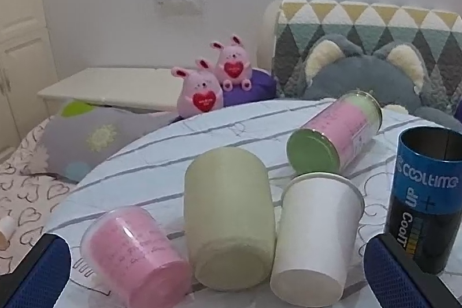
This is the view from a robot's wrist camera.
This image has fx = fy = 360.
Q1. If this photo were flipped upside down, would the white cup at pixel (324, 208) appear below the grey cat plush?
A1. no

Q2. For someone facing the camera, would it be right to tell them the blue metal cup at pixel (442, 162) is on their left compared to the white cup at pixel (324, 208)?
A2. yes

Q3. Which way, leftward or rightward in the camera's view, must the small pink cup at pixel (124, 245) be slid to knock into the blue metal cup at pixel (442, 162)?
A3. rightward

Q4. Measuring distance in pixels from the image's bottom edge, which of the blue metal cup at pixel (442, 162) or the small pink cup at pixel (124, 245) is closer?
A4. the small pink cup

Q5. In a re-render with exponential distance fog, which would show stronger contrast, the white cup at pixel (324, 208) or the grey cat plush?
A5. the white cup

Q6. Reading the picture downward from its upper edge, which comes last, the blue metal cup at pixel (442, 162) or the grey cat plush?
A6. the blue metal cup

